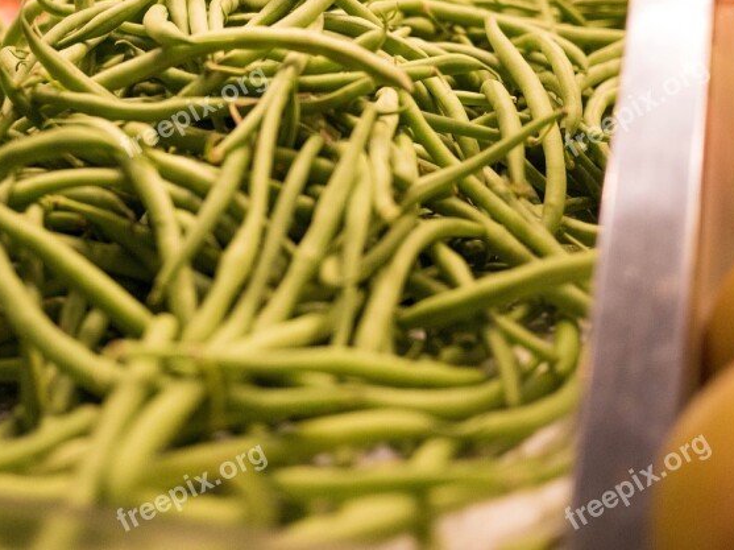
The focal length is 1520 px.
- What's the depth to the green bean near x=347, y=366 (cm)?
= 60.0
